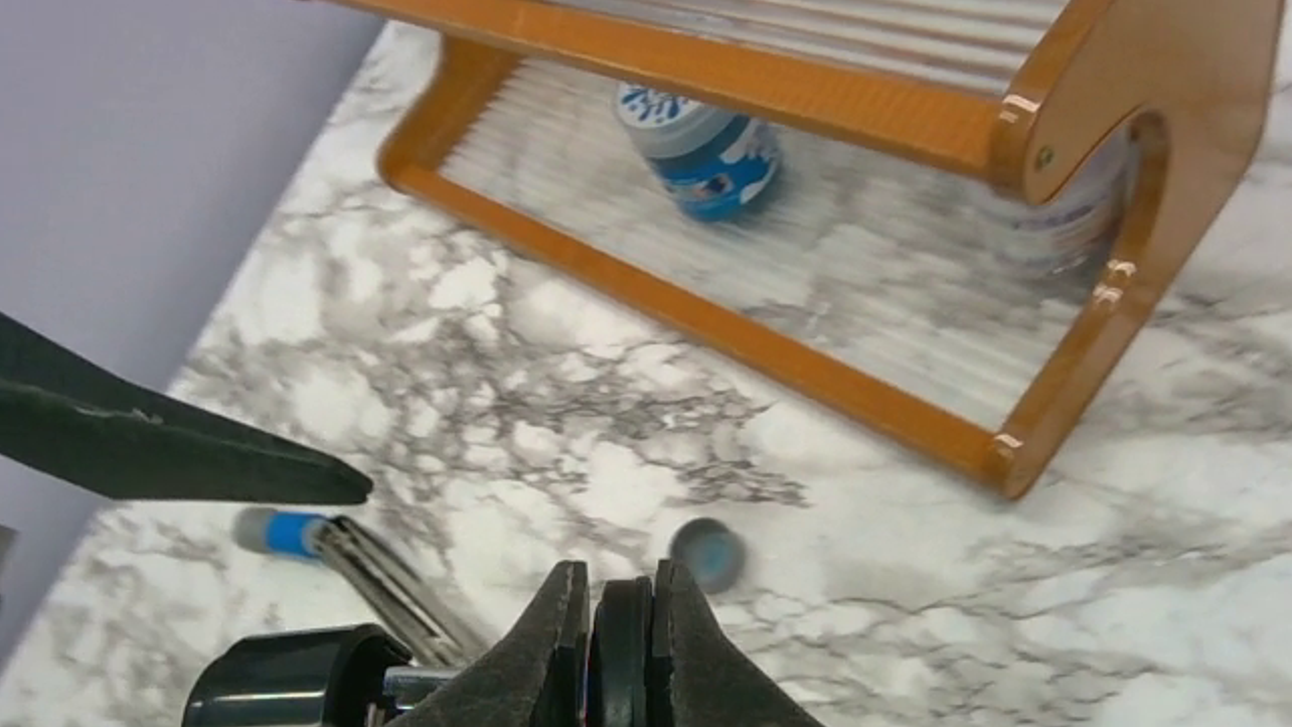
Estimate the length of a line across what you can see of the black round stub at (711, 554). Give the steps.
Real span ~ 3.4 cm
Opposite edges: (683, 526), (735, 579)
Apparent span = sqrt((735 - 683)**2 + (579 - 526)**2) = 74 px
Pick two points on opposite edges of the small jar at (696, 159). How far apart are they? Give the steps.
Real span ~ 7.6 cm
Opposite edges: (633, 140), (772, 182)
Apparent span = sqrt((772 - 633)**2 + (182 - 140)**2) = 145 px
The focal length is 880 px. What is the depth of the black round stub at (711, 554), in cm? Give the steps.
Distance = focal length * real span / apparent span = 880 * 3.4 / 74 = 40.4 cm
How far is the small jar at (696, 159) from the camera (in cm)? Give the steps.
Distance = focal length * real span / apparent span = 880 * 7.6 / 145 = 46.1 cm
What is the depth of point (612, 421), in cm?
46.7
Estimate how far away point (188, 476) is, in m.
0.159
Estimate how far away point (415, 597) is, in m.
0.467
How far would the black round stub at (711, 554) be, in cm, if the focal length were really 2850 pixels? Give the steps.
Distance = focal length * real span / apparent span = 2850 * 3.4 / 74 = 130.9 cm
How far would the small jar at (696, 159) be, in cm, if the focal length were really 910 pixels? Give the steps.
Distance = focal length * real span / apparent span = 910 * 7.6 / 145 = 47.7 cm
